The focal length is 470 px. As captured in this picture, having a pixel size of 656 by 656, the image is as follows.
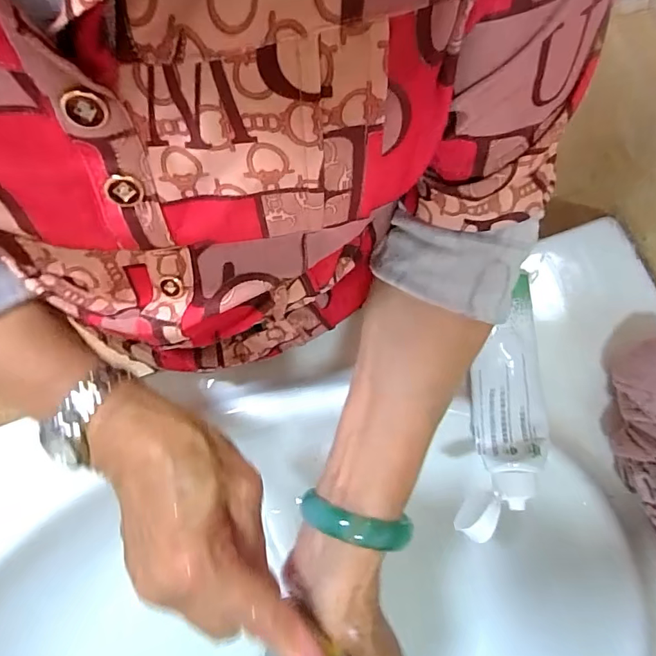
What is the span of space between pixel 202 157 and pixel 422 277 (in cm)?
13.4

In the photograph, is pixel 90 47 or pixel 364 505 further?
pixel 364 505

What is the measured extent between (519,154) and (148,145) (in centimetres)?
15.3

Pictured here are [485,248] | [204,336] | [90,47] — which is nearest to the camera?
[90,47]

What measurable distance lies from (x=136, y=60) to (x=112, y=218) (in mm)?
59

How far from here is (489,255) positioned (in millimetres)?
237

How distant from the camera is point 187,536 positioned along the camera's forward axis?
210mm

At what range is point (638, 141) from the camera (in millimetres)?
347

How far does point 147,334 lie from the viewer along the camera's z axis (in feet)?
0.772

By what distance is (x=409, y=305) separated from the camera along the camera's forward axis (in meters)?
0.254

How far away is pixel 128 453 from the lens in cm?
23.0

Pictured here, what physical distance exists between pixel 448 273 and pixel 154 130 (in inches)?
6.04

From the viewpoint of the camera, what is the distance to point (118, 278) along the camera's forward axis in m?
0.232

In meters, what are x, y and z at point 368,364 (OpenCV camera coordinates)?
(0.024, 0.021, 0.268)

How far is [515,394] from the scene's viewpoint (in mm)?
346

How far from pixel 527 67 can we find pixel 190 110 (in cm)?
12.3

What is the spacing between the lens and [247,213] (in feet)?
0.597

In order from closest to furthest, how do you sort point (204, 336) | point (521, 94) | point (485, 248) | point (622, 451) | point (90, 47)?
point (90, 47)
point (521, 94)
point (485, 248)
point (204, 336)
point (622, 451)

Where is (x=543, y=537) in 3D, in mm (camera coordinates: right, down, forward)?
(168, 163, 365)

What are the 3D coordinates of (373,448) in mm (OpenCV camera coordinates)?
(25, 65, 255)

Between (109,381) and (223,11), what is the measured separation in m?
0.180

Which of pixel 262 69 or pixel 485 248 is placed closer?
pixel 262 69

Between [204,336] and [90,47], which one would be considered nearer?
[90,47]
